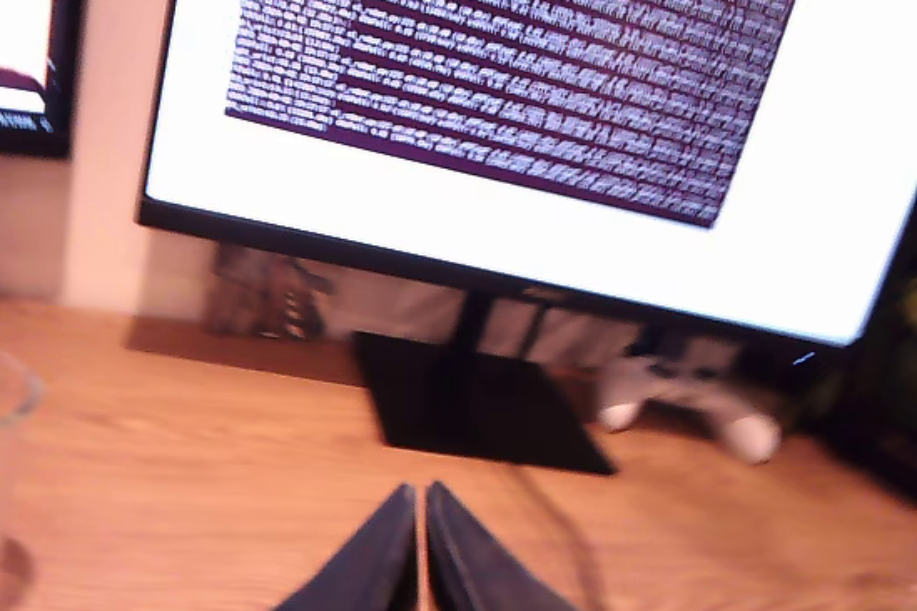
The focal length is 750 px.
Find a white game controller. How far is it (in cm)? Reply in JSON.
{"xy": [633, 381], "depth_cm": 65.5}
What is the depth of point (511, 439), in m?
0.566
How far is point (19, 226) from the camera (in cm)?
54.8
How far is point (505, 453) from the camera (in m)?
0.543
